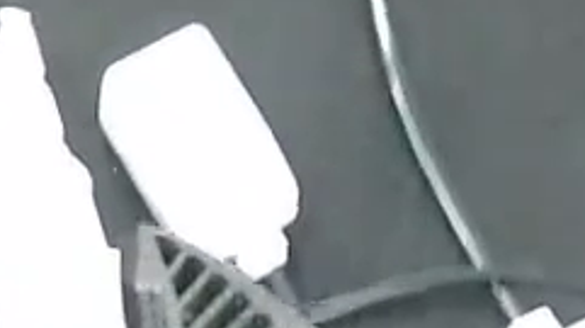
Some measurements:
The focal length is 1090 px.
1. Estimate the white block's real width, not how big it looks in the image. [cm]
The white block: about 3.3 cm.
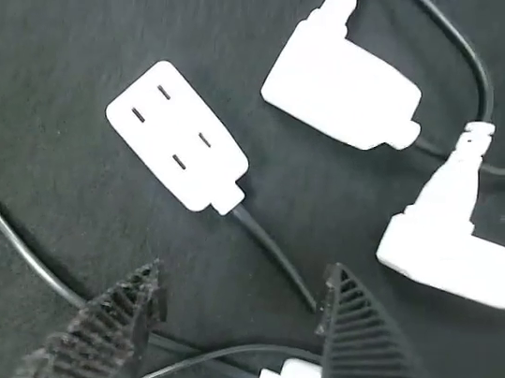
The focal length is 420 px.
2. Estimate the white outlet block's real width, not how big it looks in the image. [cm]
The white outlet block: about 3.1 cm.
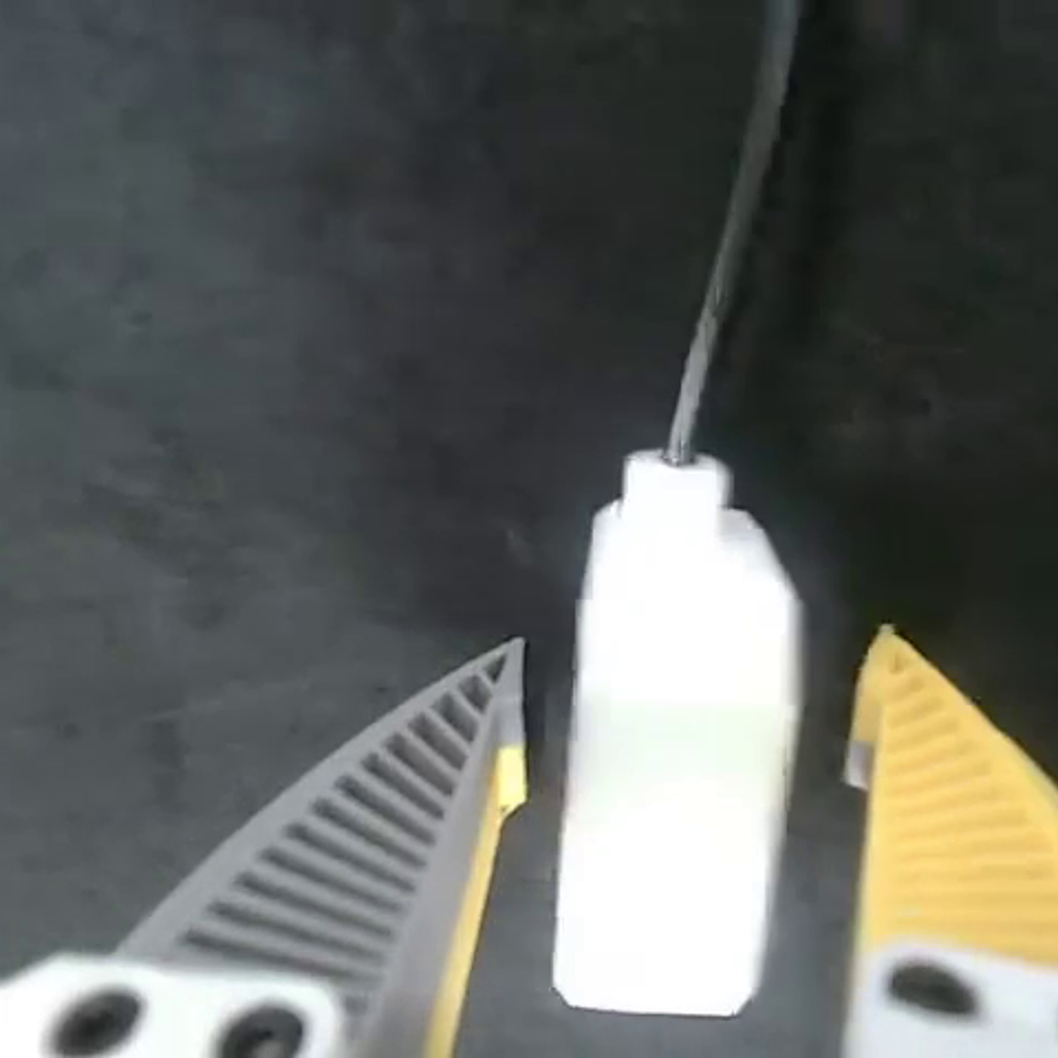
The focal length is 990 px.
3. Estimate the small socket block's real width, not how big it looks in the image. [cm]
The small socket block: about 2.5 cm.
